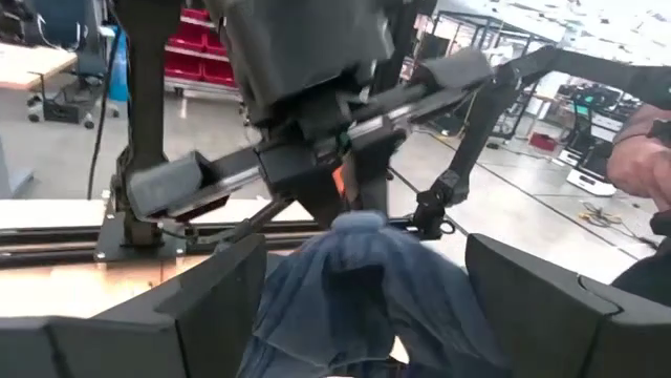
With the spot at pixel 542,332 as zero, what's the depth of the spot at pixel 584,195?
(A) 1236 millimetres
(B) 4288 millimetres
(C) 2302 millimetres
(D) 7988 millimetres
B
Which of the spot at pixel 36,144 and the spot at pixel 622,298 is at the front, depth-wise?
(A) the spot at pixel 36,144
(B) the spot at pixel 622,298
B
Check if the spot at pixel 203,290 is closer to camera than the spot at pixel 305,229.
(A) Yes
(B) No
A
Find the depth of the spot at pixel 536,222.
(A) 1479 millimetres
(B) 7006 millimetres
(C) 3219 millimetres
C
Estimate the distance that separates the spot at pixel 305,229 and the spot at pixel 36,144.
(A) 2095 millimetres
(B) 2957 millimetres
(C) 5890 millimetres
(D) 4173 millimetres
B
